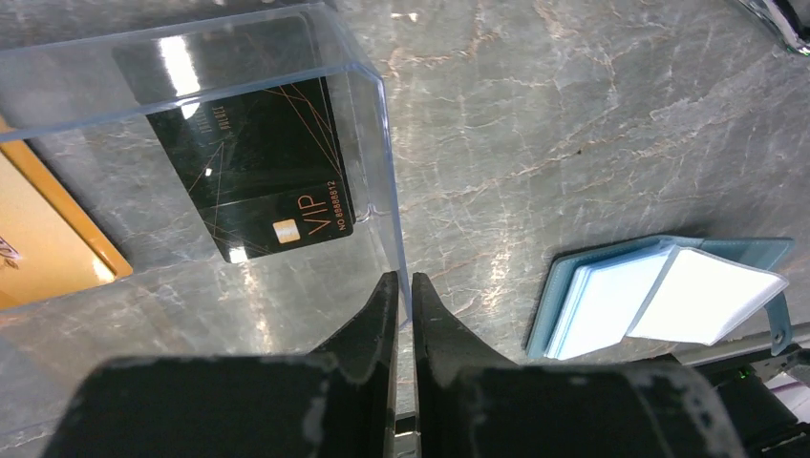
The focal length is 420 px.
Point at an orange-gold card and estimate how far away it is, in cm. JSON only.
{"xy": [47, 239], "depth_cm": 15.4}
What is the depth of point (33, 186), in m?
0.14
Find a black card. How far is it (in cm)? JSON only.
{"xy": [263, 172], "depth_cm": 14.7}
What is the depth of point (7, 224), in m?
0.15
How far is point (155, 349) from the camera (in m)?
0.21
